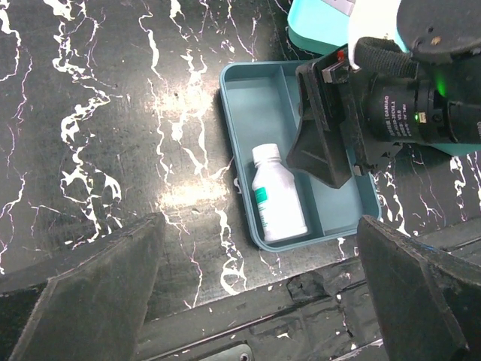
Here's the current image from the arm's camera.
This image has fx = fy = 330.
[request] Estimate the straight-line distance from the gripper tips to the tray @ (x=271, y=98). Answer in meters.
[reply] 0.281
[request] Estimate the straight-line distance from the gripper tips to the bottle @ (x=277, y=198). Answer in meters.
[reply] 0.181
